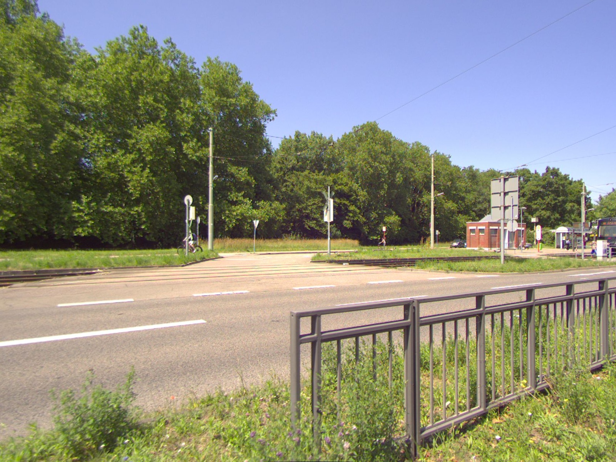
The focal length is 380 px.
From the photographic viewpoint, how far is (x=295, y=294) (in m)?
9.65

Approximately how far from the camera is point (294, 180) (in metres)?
63.4

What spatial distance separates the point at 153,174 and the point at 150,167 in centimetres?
140

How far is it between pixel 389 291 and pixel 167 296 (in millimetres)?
5752

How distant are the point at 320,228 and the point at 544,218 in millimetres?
46756

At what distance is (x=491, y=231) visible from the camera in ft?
151

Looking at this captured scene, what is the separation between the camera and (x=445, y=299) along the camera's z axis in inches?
357

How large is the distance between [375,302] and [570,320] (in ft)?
12.4

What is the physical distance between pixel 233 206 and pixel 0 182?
63.6 ft

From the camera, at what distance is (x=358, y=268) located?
1644 centimetres

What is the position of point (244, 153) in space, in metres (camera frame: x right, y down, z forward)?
(-8.00, -9.43, 48.46)

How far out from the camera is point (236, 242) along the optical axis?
35.2 m

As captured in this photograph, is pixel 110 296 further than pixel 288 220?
No

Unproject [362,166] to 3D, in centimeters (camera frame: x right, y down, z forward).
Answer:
(927, -1038, 6367)

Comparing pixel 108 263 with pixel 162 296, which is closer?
pixel 162 296

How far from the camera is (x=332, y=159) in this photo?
70.0m

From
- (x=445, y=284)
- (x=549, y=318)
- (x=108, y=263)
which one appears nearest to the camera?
(x=549, y=318)

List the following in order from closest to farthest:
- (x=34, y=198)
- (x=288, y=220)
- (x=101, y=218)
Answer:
1. (x=34, y=198)
2. (x=101, y=218)
3. (x=288, y=220)

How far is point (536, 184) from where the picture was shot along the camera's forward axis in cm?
7340

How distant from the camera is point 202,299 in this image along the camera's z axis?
9.10 meters

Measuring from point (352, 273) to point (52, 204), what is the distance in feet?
98.7

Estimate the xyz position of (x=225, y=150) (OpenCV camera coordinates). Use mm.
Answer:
(-10215, -9503, 47163)

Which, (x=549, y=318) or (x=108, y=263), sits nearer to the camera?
(x=549, y=318)
